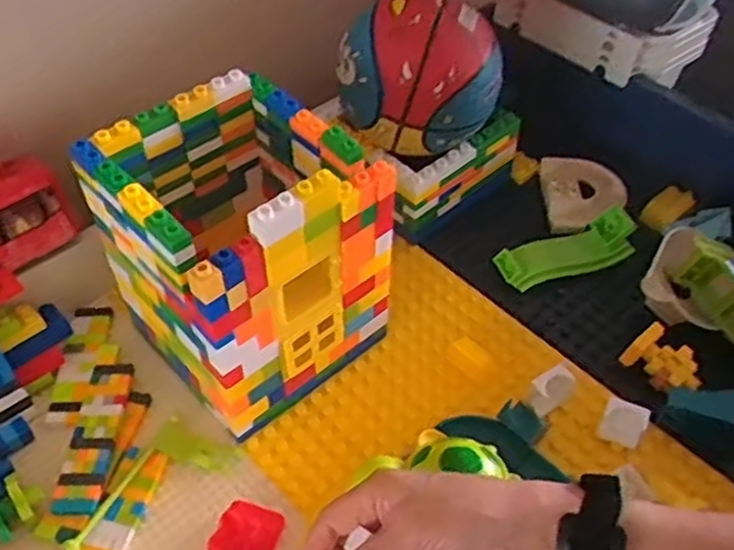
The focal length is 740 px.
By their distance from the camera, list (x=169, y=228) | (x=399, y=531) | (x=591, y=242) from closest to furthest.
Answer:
(x=399, y=531) < (x=169, y=228) < (x=591, y=242)

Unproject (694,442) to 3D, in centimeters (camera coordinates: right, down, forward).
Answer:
(25.7, 13.1, 58.4)

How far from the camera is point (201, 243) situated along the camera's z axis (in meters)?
0.654

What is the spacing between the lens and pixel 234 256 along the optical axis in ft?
1.516

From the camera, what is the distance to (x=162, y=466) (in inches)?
22.61

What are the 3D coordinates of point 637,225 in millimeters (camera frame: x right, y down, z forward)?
(257, -47, 708)

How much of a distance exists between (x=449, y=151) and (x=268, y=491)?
33.8cm

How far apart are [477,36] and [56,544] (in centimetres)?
52.1

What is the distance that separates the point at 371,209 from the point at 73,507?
30.4 centimetres

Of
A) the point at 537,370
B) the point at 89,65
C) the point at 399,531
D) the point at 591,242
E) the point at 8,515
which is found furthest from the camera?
the point at 89,65

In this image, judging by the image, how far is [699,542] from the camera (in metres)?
0.415

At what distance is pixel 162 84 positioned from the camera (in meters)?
1.112

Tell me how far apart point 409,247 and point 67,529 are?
1.280 ft

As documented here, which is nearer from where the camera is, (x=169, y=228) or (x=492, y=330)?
(x=169, y=228)

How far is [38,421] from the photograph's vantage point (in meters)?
0.600

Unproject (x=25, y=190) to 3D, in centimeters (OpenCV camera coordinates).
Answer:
(-27.1, -6.7, 59.0)

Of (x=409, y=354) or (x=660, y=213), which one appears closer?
(x=409, y=354)

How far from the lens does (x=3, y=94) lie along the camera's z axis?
41.08 inches

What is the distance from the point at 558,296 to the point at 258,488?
32.4cm

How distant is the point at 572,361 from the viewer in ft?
2.126

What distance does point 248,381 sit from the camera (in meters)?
0.542

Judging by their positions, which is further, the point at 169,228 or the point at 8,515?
the point at 8,515

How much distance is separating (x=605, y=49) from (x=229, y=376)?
55.1 cm
